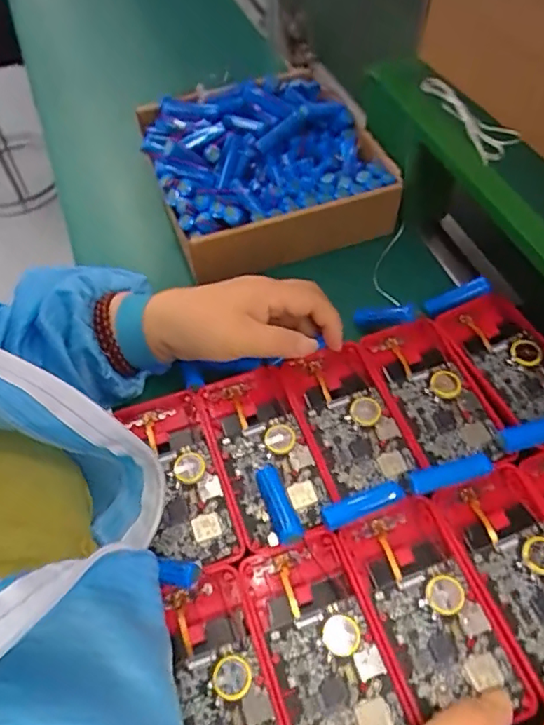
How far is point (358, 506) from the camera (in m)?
0.34
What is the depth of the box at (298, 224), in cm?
49.5
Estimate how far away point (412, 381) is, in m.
0.38
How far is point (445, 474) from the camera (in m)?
0.34
